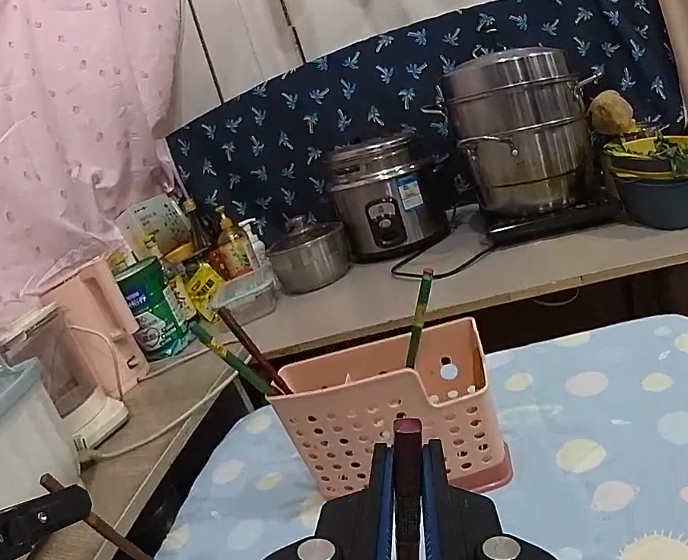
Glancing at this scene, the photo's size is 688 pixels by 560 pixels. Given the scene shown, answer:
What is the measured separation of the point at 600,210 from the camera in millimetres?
823

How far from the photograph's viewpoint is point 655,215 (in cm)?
71.7

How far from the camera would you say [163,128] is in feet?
4.44

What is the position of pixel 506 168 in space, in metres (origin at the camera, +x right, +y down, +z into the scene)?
(0.302, -0.220, 0.848)

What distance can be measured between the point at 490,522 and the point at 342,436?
1.068ft

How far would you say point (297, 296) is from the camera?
3.479ft

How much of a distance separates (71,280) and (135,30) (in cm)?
83.2

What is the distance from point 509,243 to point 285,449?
0.59 metres

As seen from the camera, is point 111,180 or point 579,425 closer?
point 579,425

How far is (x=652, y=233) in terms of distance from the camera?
718mm

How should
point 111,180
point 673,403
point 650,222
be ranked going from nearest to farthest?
point 673,403 < point 650,222 < point 111,180

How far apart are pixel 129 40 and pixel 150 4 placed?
15.2cm

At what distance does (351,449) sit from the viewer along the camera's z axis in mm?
394

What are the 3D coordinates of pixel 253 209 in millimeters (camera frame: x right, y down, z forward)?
(-280, -217, 1423)

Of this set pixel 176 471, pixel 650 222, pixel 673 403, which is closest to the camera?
pixel 673 403

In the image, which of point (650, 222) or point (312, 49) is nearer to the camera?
point (650, 222)

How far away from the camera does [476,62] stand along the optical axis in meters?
0.81

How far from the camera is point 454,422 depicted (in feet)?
1.21

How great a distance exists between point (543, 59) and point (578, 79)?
0.35m

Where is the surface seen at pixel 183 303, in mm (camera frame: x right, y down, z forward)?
(-397, 50, 1122)

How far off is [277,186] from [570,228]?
33.04 inches

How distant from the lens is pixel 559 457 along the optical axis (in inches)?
15.01

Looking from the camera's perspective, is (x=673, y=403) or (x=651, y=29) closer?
(x=673, y=403)
